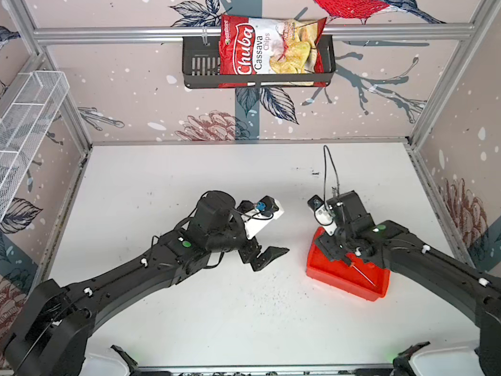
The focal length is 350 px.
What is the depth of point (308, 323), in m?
0.836
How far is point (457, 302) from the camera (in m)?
0.495
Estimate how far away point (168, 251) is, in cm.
58.4
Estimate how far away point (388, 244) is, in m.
0.596
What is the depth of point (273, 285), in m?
0.900
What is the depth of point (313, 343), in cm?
81.5
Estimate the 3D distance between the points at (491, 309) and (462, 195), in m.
0.694
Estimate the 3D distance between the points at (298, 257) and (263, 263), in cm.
27.6
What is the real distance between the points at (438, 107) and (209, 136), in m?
0.775
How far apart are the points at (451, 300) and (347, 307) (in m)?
0.414
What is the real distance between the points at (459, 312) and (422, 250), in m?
0.097
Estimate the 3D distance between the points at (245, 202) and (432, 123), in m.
0.817
